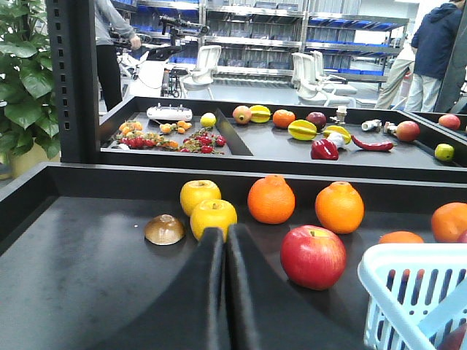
Operator: Suppose the image were accidentally flipped top-to-bottom. On which side of centre would the basket at <414, 282> then be, right or left?
Robot: right
Operator: If air were blown at the bright red apple at <314, 257> from the photo's middle outward, which way would the bright red apple at <314, 257> be pushed, left or right?
Robot: right
